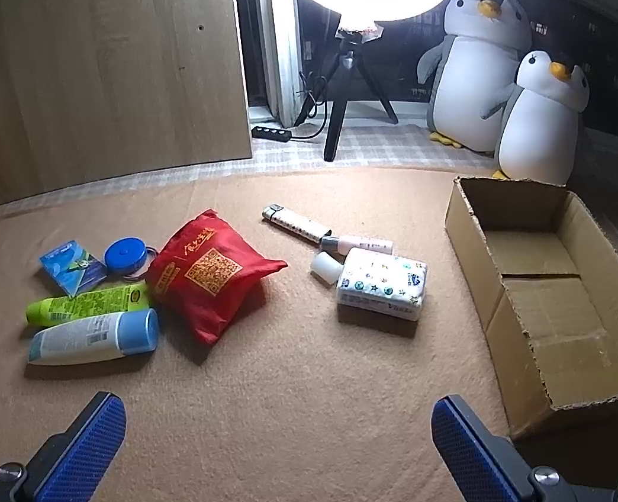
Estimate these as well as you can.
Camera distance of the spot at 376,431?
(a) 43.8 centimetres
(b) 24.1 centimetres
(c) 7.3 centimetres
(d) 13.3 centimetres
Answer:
b
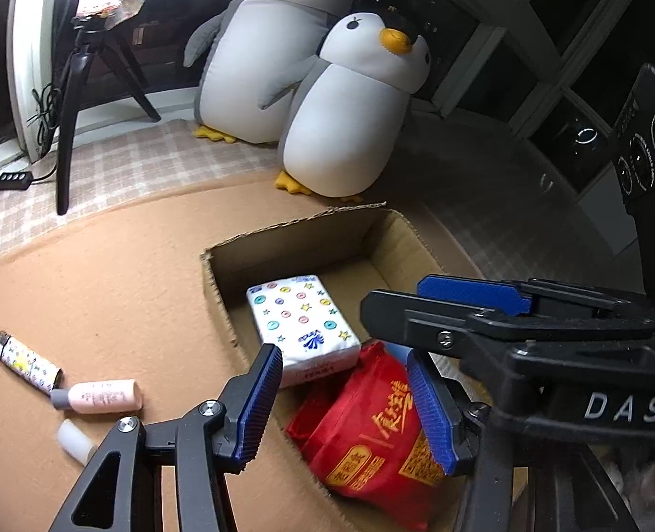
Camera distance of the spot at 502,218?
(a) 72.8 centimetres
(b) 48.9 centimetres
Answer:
b
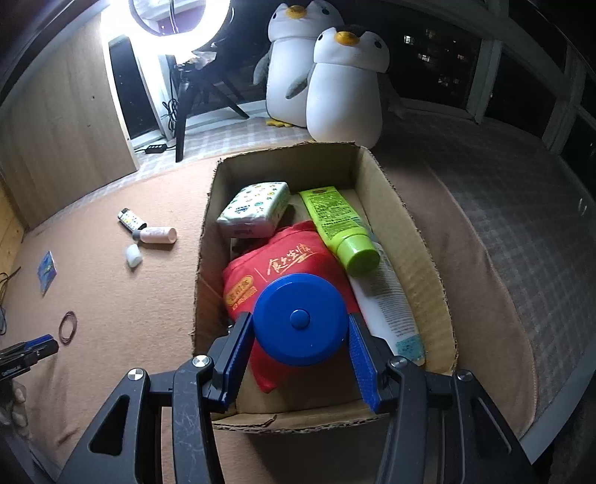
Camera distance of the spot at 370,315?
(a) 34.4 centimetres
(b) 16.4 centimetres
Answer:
b
